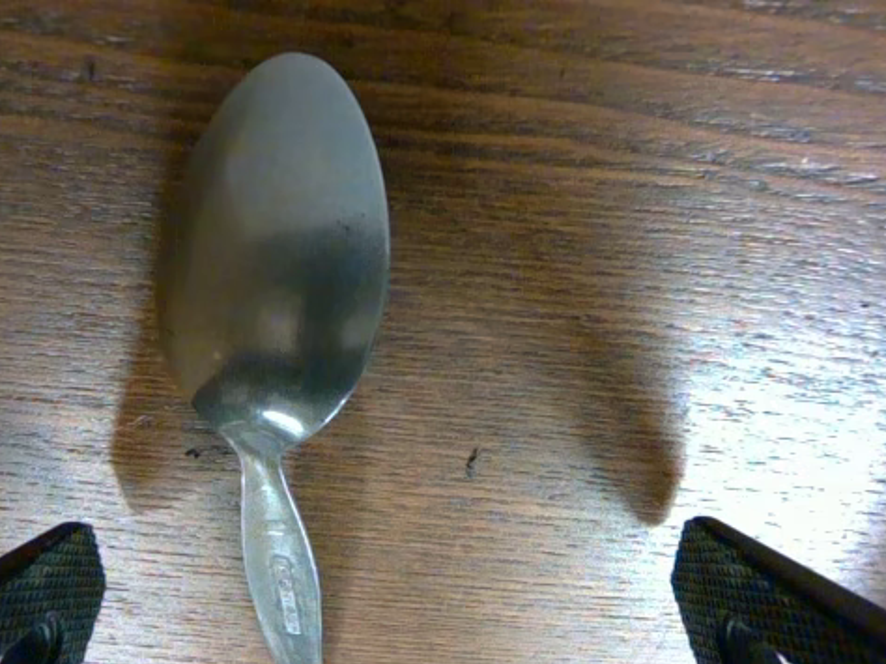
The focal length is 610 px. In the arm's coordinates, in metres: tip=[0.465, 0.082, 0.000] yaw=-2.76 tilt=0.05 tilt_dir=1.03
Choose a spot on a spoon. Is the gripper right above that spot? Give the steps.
Spoon: at (275, 255)
Going straight down, the gripper lands at: (388, 519)
Offset right in the picture ≈ -0.013 m
Offset up in the picture ≈ 0.048 m
Picture right, in the arm's axes = (cos(yaw), sin(yaw)) = (cos(-2.76), sin(-2.76)) = (-0.928, -0.372)
Picture up, in the arm's axes = (-sin(yaw), cos(yaw)) = (0.372, -0.928)
Move = offset right × picture right + offset up × picture up = -0.013 × (-0.928, -0.372) + 0.048 × (0.372, -0.928) = (0.030, -0.040) m
Target = tip + move = (0.465, 0.082) + (0.030, -0.040) = (0.495, 0.042) m
Length of the move = √(0.030² + (-0.040)²) = 0.050 m
Lined up (within 0.02 m)? 0.050 ≥ 0.02, so no
